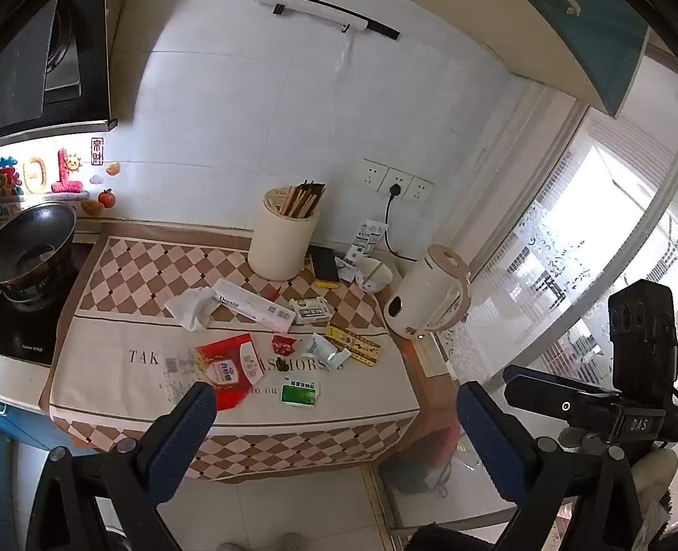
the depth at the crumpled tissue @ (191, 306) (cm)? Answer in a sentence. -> Looking through the camera, the crumpled tissue @ (191, 306) is about 57.4 cm away.
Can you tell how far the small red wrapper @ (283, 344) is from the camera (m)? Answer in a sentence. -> Relative to the camera, the small red wrapper @ (283, 344) sits at a depth of 0.592 m.
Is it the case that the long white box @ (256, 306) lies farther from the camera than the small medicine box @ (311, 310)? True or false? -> false
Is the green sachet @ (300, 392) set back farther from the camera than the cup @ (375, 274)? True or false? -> false
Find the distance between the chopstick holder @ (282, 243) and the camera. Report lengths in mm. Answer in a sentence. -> The chopstick holder @ (282, 243) has a depth from the camera of 656 mm.
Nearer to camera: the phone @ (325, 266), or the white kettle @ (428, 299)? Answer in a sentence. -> From the camera's viewpoint, the closer of the phone @ (325, 266) and the white kettle @ (428, 299) is the white kettle.
